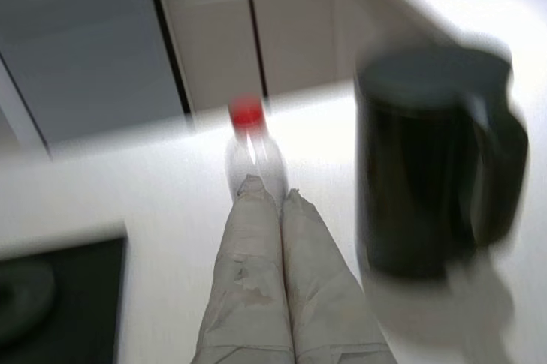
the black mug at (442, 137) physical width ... 0.144 m.
